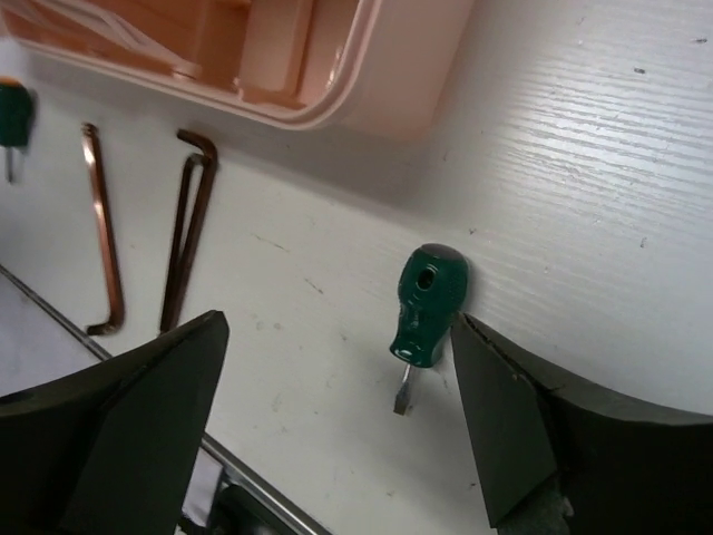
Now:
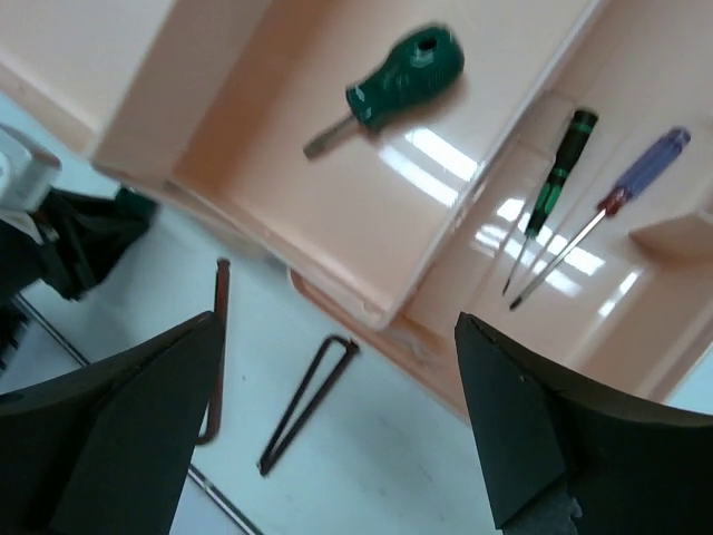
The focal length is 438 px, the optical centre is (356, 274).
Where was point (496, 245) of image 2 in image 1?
out of view
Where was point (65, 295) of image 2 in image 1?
out of view
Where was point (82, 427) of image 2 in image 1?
on the gripper
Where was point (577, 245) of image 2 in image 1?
out of view
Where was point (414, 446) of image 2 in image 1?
[296, 256]
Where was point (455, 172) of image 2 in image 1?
out of view
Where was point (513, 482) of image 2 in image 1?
on the gripper
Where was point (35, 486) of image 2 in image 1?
on the gripper
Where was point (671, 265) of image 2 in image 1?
out of view
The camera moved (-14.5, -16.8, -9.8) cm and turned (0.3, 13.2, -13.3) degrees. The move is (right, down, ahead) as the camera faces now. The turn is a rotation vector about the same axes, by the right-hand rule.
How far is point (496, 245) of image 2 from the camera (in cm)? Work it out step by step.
In image 1: out of view, so can't triangulate
Estimated depth ≈ 33.6 cm
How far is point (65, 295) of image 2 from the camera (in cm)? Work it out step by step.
In image 1: out of view, so can't triangulate
Estimated depth ≈ 36.2 cm
